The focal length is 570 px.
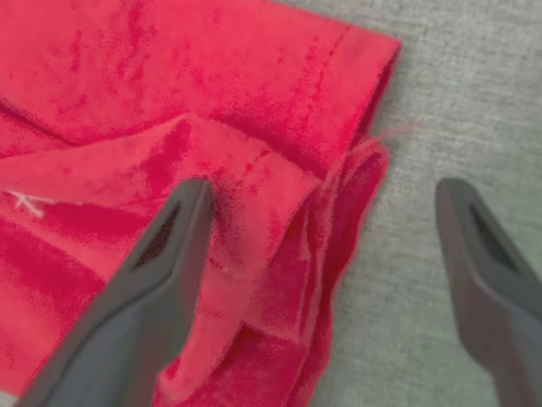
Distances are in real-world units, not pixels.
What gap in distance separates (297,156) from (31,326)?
0.083m

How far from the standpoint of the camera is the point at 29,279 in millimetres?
154

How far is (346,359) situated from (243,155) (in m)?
0.059

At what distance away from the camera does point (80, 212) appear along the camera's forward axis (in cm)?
14.4

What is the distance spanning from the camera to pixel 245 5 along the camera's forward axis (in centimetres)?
12.7

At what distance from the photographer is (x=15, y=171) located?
0.457ft

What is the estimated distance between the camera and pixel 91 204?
0.142m

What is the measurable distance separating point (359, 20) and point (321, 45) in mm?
14

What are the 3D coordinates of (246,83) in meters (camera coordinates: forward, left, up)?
(0.127, 0.006, 0.027)

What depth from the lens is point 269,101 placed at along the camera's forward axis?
126mm

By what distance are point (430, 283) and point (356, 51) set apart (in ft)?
0.187

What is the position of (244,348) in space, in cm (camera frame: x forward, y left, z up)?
(14.2, 0.6, -3.5)

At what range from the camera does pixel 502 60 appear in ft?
0.394

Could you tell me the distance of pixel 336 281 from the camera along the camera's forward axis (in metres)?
0.137

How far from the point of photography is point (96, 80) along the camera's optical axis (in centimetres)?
13.8

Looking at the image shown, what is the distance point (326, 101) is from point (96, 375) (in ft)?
0.243

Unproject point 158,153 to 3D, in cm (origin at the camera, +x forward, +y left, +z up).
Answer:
(12.7, 2.5, 1.1)

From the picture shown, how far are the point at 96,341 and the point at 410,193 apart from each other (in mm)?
80
